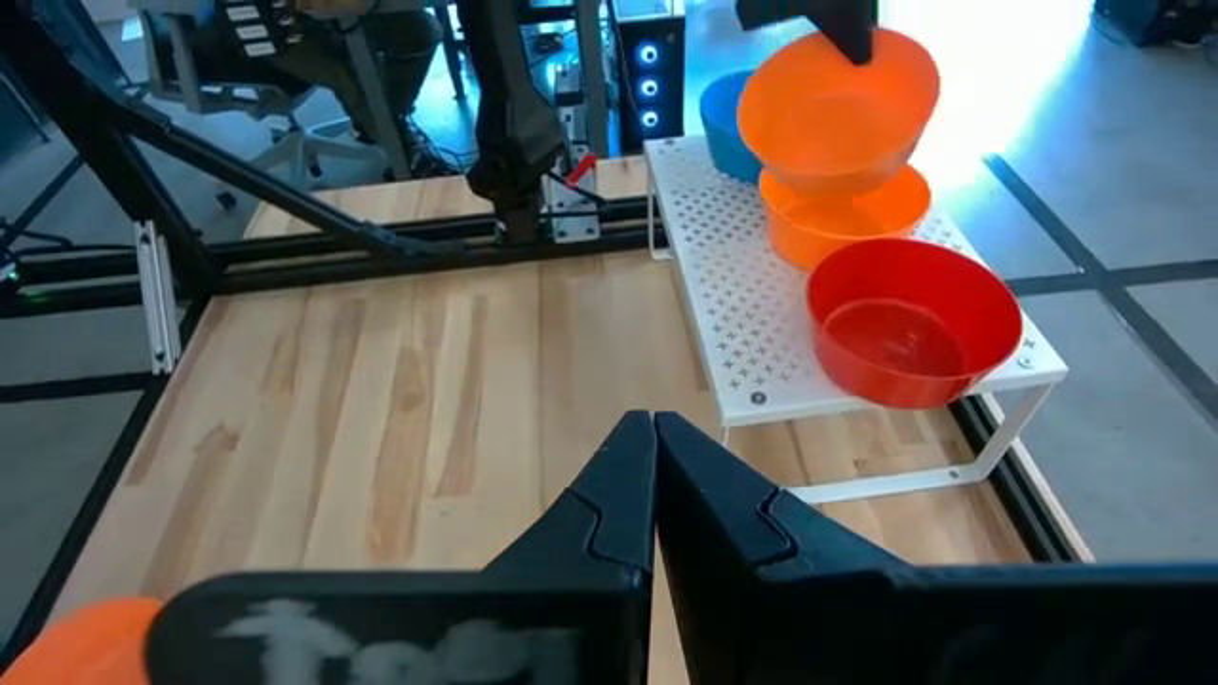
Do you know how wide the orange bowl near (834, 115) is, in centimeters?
11.8

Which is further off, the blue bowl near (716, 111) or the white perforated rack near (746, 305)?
blue bowl

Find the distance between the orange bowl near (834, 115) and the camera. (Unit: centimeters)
42.0

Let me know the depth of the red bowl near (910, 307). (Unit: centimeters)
41.3

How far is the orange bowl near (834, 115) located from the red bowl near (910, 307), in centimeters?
14.0

